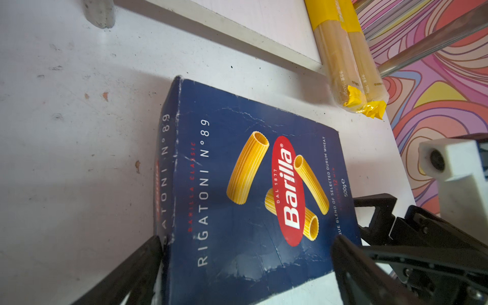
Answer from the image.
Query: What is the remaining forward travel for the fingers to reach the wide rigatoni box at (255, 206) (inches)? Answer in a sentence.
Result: In the pointing direction, the distance still to close between the jaws and the wide rigatoni box at (255, 206) is 1.3 in.
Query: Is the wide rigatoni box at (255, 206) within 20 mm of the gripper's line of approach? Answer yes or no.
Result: yes
